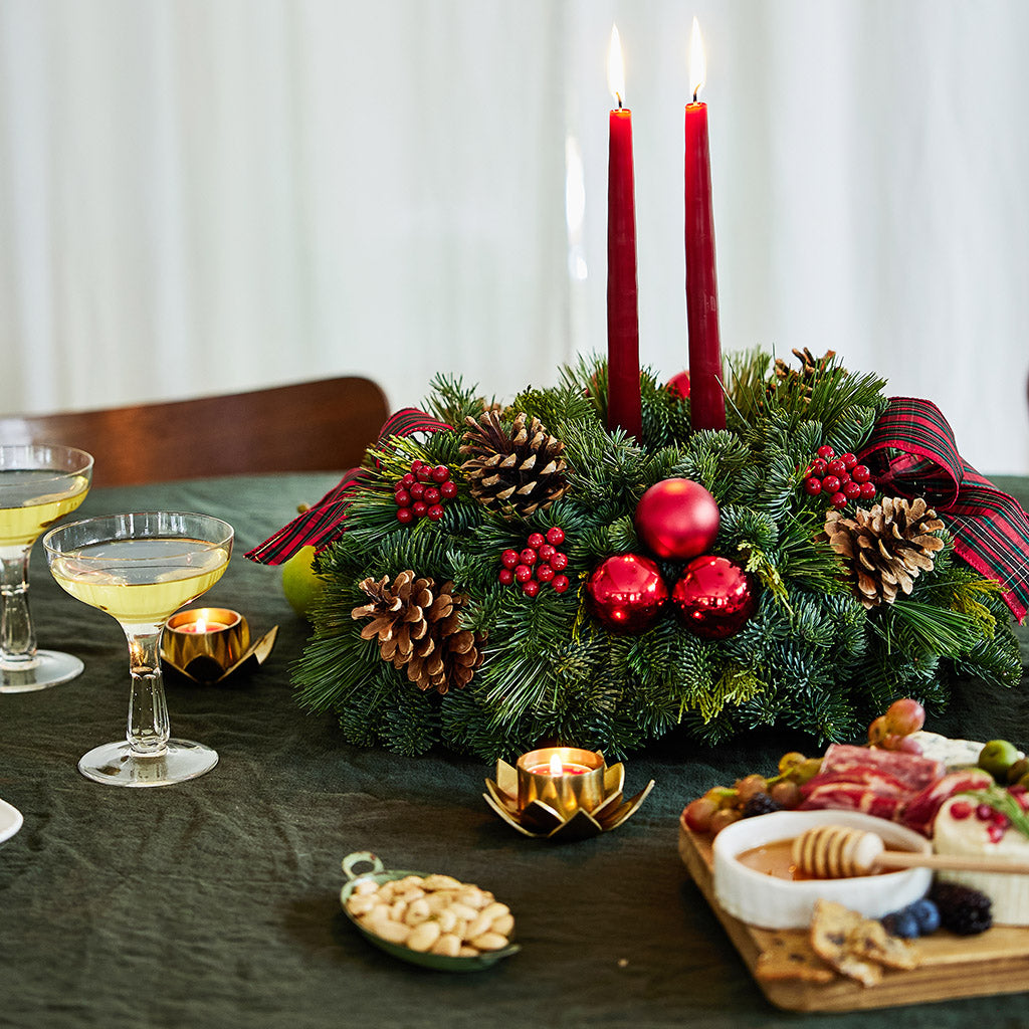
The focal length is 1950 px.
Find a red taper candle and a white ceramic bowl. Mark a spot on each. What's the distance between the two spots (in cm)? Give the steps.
Red taper candle: at (623, 267), depth ≈ 111.3 cm
White ceramic bowl: at (803, 894), depth ≈ 86.0 cm
Offset across the image ≈ 31.5 cm
Depth offset = 111.3 - 86.0 = 25.3 cm
Straight-line distance = √(offset across the image² + depth offset²) = √(31.5² + 25.3²) = 40.4 cm
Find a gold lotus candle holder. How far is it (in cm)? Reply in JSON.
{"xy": [561, 795], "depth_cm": 99.2}
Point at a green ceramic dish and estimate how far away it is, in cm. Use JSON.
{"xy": [399, 949], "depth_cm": 88.2}
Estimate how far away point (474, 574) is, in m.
1.073
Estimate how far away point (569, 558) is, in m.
1.073
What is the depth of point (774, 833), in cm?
91.5
